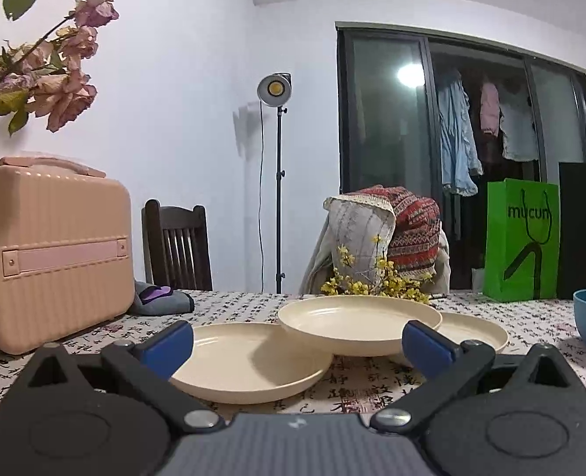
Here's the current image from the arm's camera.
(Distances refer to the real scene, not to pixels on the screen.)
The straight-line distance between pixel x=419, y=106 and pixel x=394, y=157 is 0.43 metres.
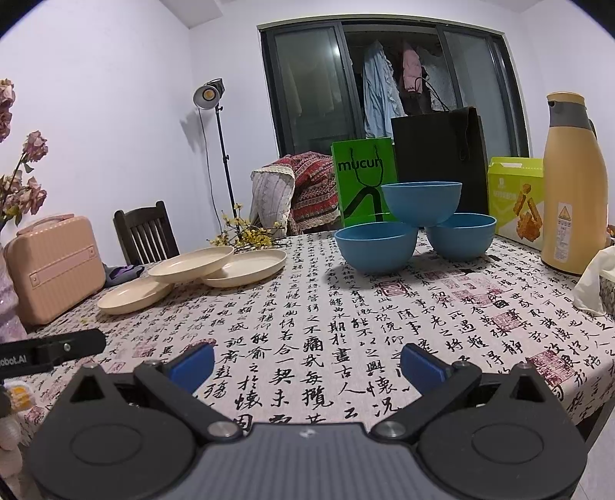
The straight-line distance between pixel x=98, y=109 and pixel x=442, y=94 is 3.15 metres.
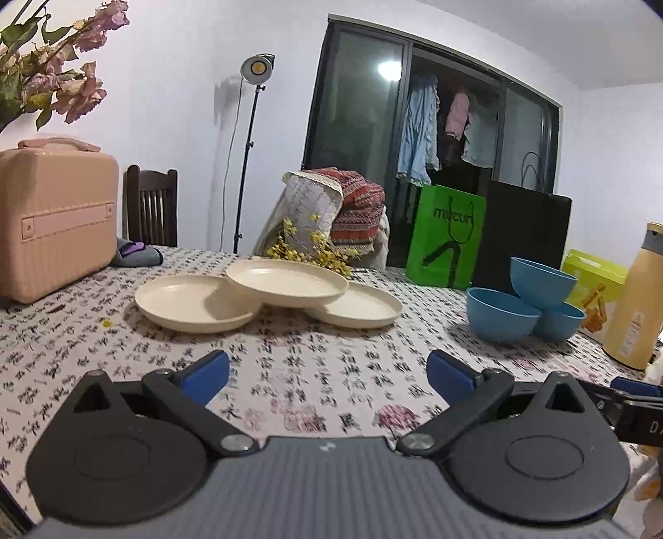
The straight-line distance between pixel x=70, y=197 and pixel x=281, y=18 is 2.18 metres.
